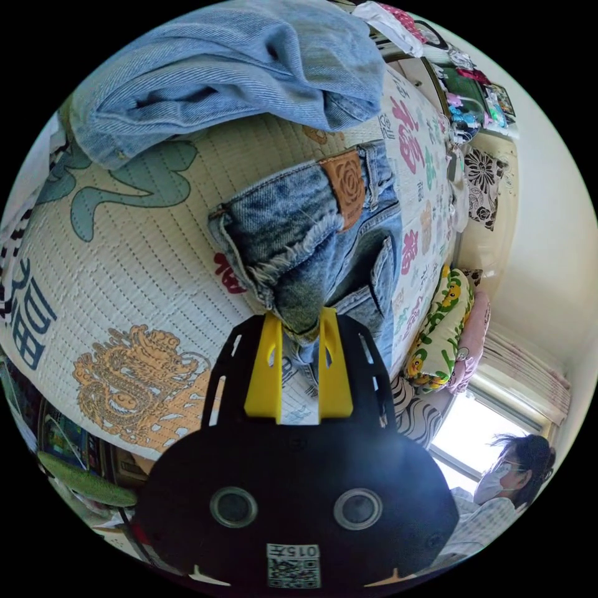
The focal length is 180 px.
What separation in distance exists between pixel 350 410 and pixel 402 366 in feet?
4.827

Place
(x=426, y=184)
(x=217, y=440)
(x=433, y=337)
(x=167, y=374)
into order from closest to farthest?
(x=217, y=440) → (x=167, y=374) → (x=426, y=184) → (x=433, y=337)

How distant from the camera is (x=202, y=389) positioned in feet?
0.591

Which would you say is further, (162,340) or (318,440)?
(162,340)

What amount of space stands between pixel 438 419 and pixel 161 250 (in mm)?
1715

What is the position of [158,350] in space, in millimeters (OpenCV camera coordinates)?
(-138, 44, 133)

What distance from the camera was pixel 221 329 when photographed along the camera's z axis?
171 mm

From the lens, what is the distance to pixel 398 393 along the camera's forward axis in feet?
3.572

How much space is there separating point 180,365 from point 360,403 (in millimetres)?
179

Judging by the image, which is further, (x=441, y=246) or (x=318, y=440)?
(x=441, y=246)

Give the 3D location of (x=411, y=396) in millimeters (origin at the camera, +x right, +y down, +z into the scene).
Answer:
(852, 701, 1079)

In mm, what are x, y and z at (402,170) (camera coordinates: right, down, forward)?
(229, -302, 282)

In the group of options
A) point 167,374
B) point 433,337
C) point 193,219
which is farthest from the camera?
point 433,337

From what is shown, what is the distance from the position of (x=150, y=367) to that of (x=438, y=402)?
182.7 centimetres

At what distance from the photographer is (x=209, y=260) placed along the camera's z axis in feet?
0.451

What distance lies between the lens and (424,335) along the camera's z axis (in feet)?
3.530

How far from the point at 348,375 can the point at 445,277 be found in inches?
53.63

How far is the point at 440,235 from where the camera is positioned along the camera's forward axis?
68.4cm

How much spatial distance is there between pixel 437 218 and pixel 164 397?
102.2cm

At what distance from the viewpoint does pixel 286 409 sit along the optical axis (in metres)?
0.305

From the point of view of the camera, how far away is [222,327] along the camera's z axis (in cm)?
17.0

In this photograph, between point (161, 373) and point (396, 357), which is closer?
point (161, 373)

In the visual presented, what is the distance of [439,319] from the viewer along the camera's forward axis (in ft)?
3.396
